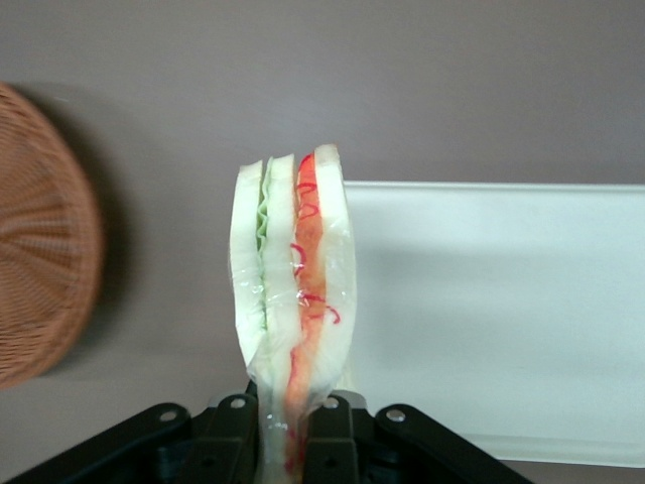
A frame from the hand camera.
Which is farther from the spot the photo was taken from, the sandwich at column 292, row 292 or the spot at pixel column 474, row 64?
the spot at pixel column 474, row 64
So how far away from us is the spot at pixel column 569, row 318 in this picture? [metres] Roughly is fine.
0.36 m
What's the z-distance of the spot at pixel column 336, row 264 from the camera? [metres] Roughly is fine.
0.15 m
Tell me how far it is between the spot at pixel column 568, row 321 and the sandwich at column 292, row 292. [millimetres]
326 mm
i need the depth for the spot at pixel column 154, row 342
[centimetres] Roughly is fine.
39 cm
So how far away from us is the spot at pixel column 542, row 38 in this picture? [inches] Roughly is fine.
13 in
